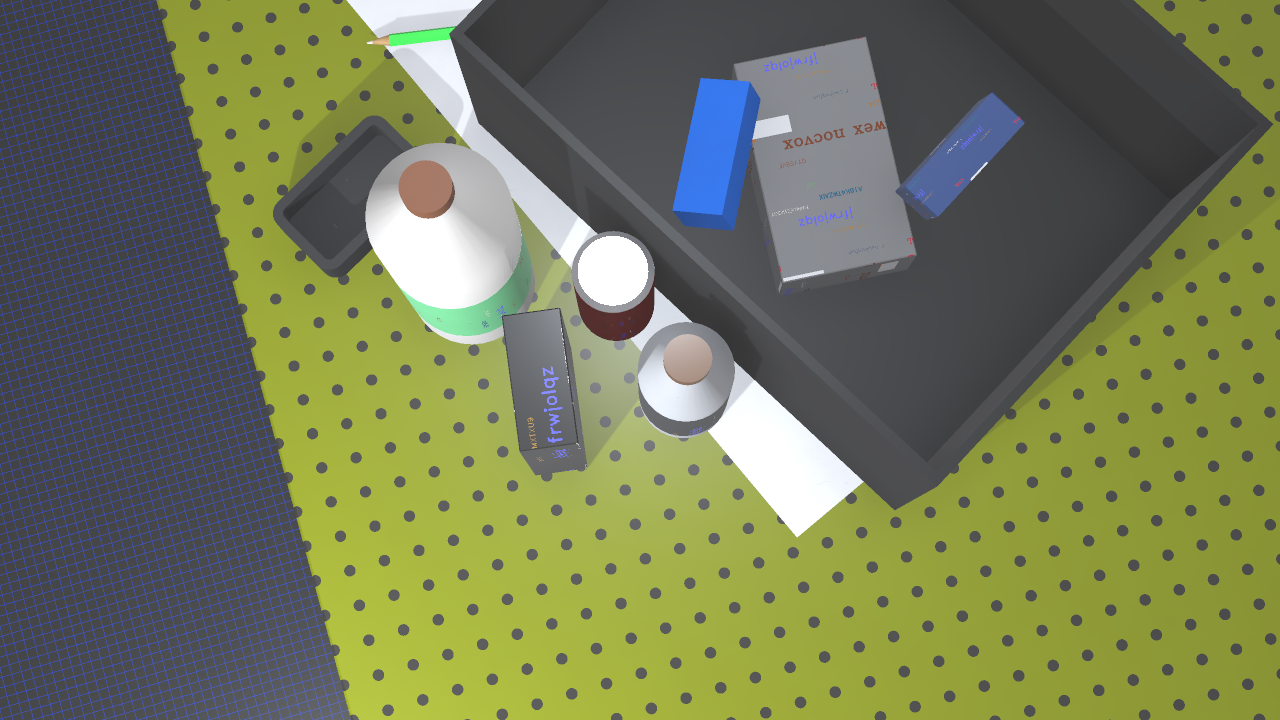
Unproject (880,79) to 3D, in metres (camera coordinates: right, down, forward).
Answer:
(0.171, -0.199, 1.495)

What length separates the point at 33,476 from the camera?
7.061 ft

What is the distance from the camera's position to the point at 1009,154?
1487 mm

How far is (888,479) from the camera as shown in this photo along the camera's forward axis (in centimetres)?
136.4

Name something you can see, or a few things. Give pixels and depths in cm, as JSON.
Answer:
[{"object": "bottle", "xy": [451, 240], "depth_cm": 121.1}]

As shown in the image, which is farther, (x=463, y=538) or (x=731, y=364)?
(x=463, y=538)

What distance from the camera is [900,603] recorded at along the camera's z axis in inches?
57.02

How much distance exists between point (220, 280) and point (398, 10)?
0.740m

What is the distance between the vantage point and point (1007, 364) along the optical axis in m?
1.467

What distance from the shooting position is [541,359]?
50.79 inches

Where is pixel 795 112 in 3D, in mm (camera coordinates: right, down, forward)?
(106, -168, 1433)

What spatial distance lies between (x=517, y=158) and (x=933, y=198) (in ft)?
1.008

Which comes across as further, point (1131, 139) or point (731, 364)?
point (1131, 139)

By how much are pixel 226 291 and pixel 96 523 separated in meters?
0.271

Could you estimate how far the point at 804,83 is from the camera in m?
1.436

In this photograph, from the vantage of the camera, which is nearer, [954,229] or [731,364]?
[731,364]

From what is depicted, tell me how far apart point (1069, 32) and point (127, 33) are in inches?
46.39

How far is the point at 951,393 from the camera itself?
146.4 cm
